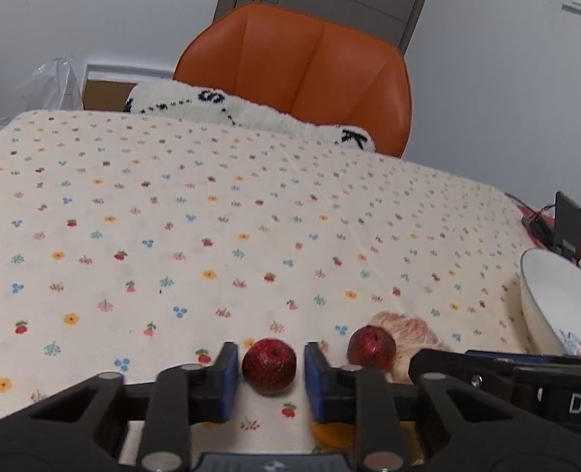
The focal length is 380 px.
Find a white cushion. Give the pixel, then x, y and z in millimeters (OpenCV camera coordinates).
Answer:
(252, 111), at (-68, -227, 663)

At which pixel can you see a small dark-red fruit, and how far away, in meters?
[269, 367], 0.150 meters

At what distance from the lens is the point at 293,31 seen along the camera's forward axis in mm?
710

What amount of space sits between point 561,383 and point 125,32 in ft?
5.375

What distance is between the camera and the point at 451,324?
0.780 feet

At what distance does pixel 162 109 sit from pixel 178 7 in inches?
38.15

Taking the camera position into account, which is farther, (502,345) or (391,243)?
(391,243)

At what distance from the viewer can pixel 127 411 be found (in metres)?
0.087

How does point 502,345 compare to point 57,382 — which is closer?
point 57,382

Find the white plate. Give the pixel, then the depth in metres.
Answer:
(572, 297), 0.305 metres

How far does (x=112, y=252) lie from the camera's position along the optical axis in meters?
0.198

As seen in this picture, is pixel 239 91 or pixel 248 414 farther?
pixel 239 91

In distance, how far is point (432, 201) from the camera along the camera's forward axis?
414 mm

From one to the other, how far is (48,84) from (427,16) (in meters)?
1.592

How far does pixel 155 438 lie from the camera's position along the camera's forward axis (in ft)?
0.208

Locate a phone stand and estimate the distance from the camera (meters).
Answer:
(572, 227), 0.424 meters

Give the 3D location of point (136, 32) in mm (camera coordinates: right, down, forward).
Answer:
(-607, -832, 1278)

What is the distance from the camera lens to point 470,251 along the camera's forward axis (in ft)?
1.117

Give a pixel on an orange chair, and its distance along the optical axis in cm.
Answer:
[303,69], 73.5 cm

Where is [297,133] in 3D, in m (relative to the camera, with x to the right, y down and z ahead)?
(0.014, -0.187, 0.676)

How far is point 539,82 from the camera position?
3.073ft

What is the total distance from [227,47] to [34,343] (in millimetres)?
697
